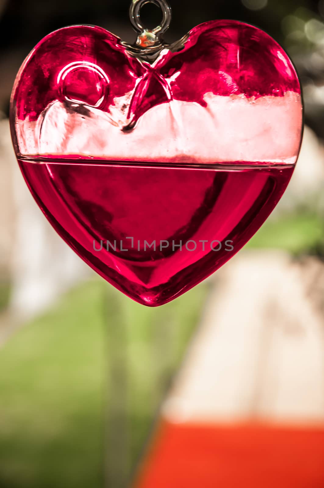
Does the red glass heart lie beyond 10 cm of the camera?
Yes.
What's the distance to the red liquid inside glass from the camera position?
Around 26.3 cm.
Estimate the distance that separates the surface at (203, 176) and the red glass heart near (157, 148).
Around 1.7 cm.
Tell me the distance from the camera to the surface at (149, 185).
Around 26.0 cm.
